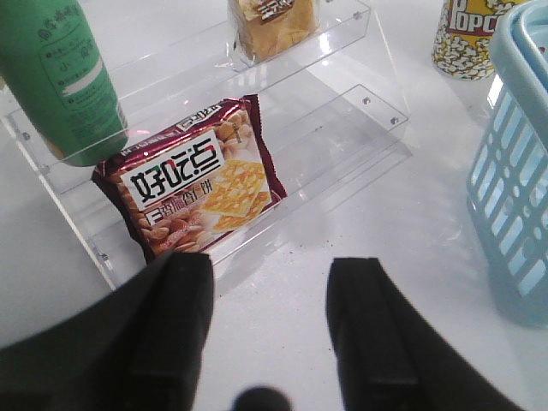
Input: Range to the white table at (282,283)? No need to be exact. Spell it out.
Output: Three hundred eighty-three millimetres.
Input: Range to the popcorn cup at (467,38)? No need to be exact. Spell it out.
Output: Five hundred eight millimetres.
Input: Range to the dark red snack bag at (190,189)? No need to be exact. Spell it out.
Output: Three hundred thirty-nine millimetres.
